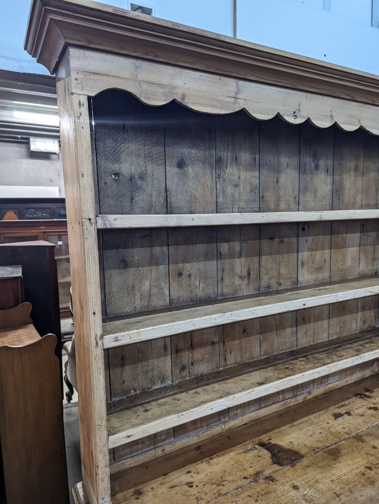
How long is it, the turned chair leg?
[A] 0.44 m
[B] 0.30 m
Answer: B
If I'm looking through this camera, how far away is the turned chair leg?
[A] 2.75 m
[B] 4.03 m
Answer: A
